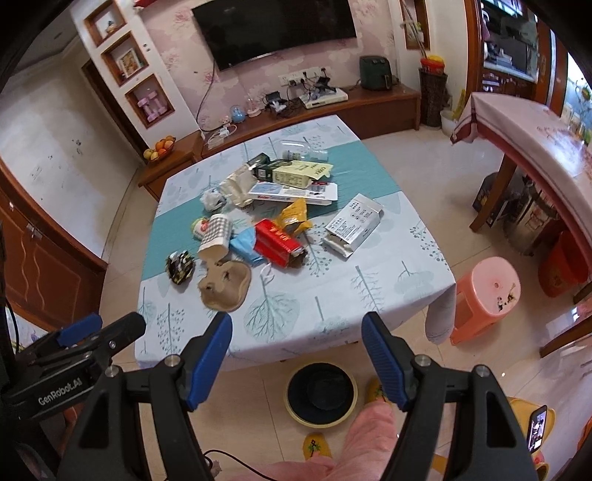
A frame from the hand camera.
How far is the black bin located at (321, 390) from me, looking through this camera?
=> 83.8 cm
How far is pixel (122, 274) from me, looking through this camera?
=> 154.5 cm
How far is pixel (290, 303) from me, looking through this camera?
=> 36.9 cm
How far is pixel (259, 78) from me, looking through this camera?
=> 134.9 cm
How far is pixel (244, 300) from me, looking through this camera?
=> 39.2 cm
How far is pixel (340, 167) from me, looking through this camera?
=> 51.5 cm
